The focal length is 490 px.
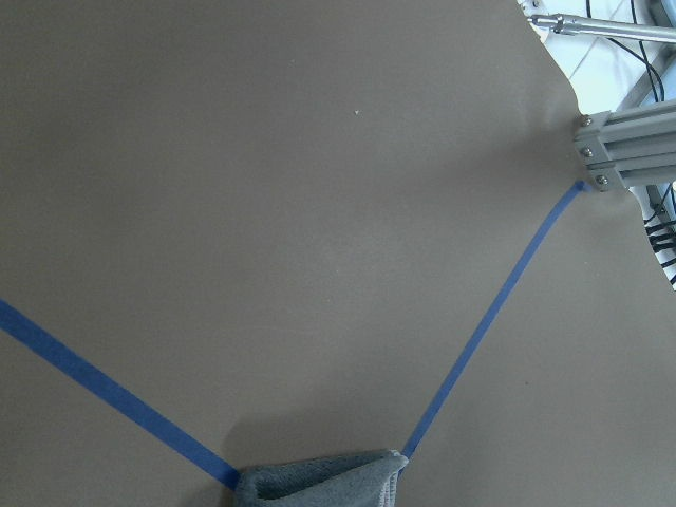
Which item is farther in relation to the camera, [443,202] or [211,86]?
[443,202]

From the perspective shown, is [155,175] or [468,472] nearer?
[155,175]

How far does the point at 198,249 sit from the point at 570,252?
1.083 feet

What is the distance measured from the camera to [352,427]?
0.324 m

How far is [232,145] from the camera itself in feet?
0.912

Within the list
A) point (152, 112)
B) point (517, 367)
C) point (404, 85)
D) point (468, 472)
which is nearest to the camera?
point (152, 112)

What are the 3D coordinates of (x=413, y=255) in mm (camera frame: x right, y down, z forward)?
(53, 0, 346)

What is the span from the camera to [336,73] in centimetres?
31.1

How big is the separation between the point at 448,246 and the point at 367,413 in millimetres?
133

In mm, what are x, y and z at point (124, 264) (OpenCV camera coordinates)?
(-109, 5, 250)

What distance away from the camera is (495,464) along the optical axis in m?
0.394

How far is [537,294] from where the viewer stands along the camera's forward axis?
0.415 meters

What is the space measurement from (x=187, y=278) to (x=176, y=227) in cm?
2.8

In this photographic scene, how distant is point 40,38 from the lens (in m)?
0.229

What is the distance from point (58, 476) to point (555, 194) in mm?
406

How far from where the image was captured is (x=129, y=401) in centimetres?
25.3

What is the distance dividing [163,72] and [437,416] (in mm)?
291

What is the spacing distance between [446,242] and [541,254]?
10.8 cm

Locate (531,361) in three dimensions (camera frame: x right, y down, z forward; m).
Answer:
(0.164, 0.090, 0.414)

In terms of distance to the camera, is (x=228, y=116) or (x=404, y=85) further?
(x=404, y=85)

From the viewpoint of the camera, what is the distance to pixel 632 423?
0.496 metres

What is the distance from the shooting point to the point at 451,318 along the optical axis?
36.6 centimetres

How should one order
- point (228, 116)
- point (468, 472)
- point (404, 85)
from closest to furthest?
point (228, 116)
point (404, 85)
point (468, 472)
